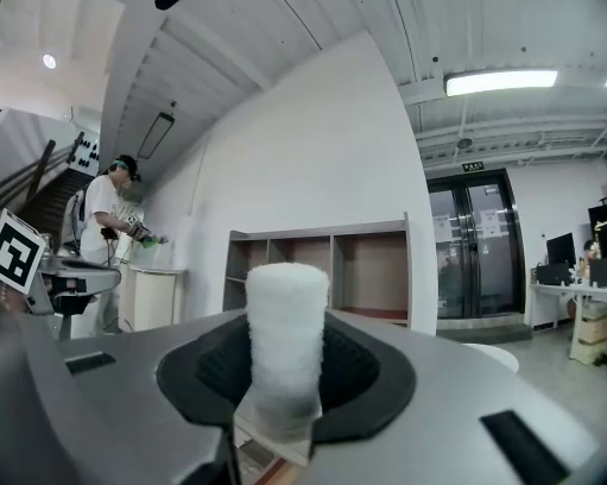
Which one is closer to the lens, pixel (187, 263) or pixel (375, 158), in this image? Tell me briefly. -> Depth-wise, of pixel (187, 263) and pixel (375, 158), the nearer is pixel (375, 158).
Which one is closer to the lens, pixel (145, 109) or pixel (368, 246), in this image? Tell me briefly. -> Depth-wise, of pixel (145, 109) and pixel (368, 246), the nearer is pixel (368, 246).
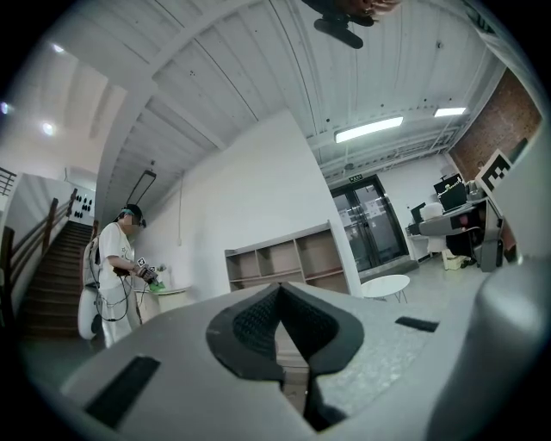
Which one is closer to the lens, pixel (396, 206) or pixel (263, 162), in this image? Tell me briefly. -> Depth-wise, of pixel (396, 206) and pixel (263, 162), the nearer is pixel (263, 162).
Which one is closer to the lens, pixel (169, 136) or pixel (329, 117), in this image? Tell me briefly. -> Depth-wise, of pixel (169, 136) and pixel (329, 117), the nearer is pixel (169, 136).
